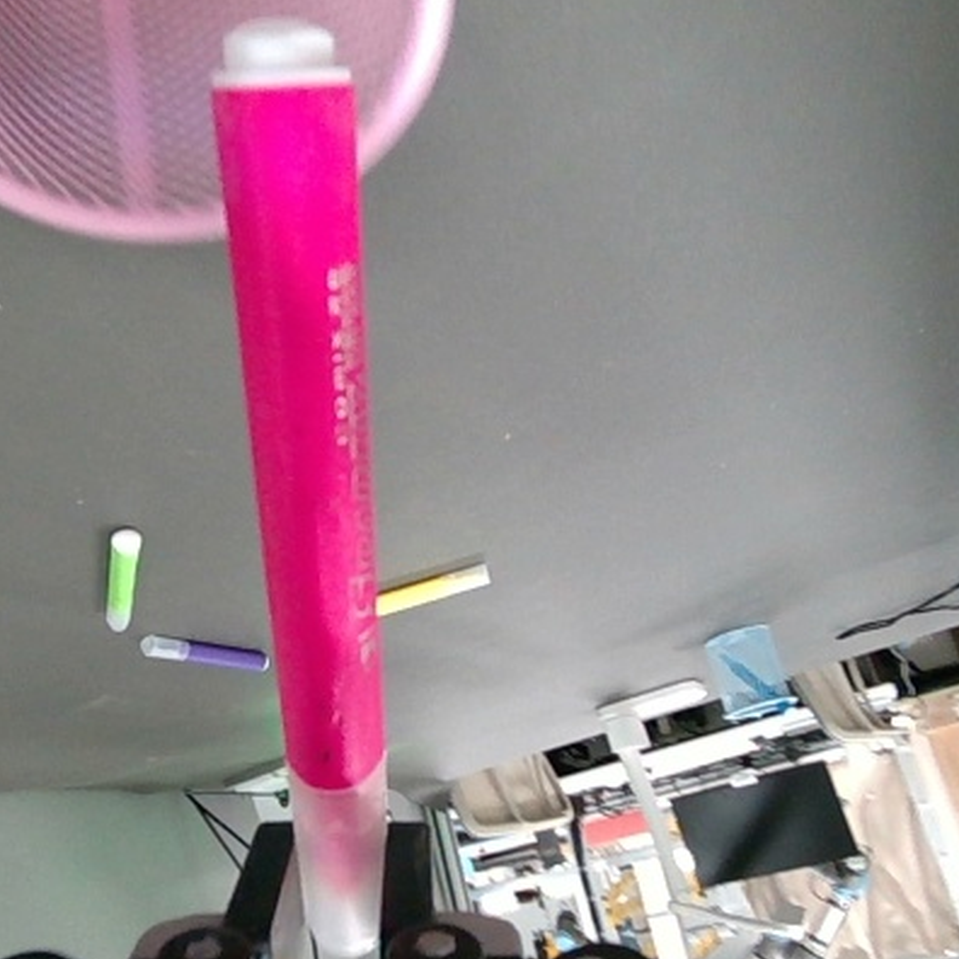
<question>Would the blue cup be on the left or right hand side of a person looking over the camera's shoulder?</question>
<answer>Right.</answer>
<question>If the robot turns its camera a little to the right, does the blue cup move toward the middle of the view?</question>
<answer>Yes.</answer>
